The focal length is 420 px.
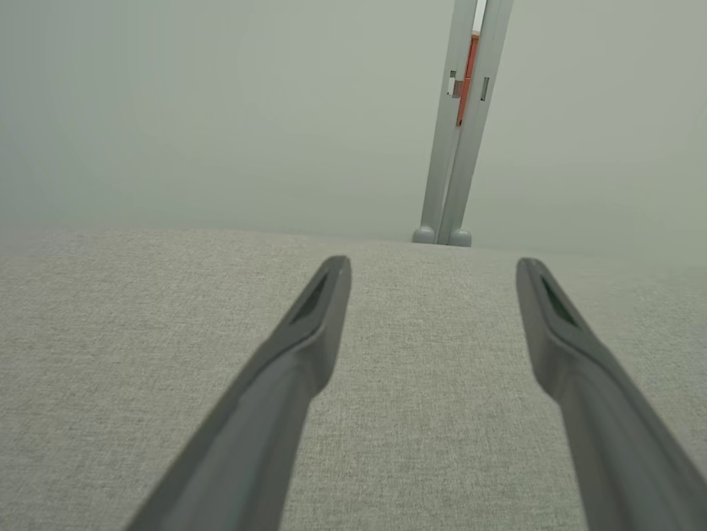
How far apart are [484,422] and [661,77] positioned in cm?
67.5

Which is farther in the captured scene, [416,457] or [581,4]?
[581,4]

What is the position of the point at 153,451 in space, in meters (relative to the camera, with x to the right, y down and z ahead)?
(-0.092, 0.086, 0.207)

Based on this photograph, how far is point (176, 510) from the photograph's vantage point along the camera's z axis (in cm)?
5.7

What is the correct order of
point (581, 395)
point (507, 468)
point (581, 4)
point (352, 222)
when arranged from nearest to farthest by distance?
point (581, 395)
point (507, 468)
point (581, 4)
point (352, 222)

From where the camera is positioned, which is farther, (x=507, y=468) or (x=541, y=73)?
(x=541, y=73)

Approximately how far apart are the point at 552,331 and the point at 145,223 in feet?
2.520

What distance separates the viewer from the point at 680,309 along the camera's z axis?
327 mm

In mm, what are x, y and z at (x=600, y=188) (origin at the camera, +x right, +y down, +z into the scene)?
(445, -138, 682)

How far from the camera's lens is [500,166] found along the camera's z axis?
66.8 cm

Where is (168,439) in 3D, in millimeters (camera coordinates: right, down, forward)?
(-87, 83, 212)

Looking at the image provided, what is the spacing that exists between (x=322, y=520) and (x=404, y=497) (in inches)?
1.45

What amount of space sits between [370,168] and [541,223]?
13.09 inches

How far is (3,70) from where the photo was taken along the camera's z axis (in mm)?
613

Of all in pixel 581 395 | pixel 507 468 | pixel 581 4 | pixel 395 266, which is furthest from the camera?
pixel 581 4

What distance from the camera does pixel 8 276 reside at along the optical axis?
0.328 metres

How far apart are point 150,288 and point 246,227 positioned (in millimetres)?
434

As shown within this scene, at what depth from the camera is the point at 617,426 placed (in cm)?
5.7

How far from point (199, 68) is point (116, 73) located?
4.54 inches

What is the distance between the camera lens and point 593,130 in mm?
627

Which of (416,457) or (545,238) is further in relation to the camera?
(545,238)

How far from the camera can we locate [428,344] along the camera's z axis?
271mm

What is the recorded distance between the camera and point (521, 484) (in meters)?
0.191
